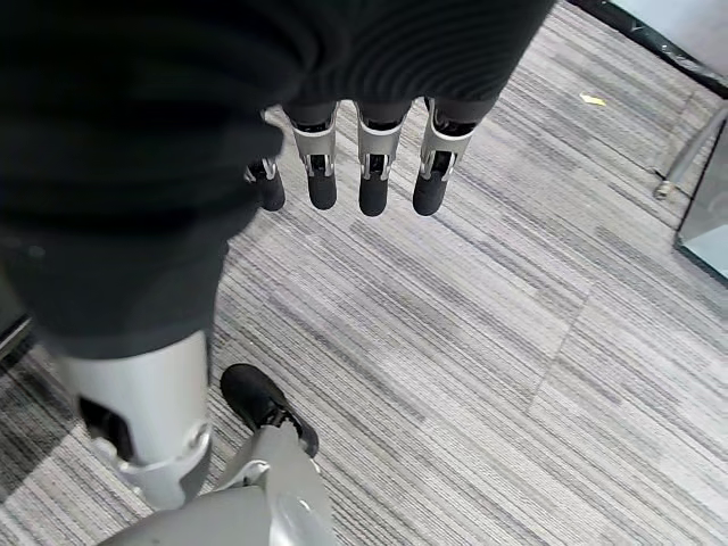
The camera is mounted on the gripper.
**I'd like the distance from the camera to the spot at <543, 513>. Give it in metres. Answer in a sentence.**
The spot at <543, 513> sits 0.517 metres from the camera.

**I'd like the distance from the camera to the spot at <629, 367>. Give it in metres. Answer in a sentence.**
The spot at <629, 367> sits 0.588 metres from the camera.

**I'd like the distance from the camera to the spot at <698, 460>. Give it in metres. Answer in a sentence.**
The spot at <698, 460> sits 0.550 metres from the camera.

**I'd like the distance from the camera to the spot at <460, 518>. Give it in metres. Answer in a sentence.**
The spot at <460, 518> sits 0.510 metres from the camera.

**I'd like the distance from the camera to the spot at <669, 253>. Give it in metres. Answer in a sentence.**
The spot at <669, 253> sits 0.659 metres from the camera.

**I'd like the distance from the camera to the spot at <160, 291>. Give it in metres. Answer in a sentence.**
The spot at <160, 291> sits 0.076 metres from the camera.

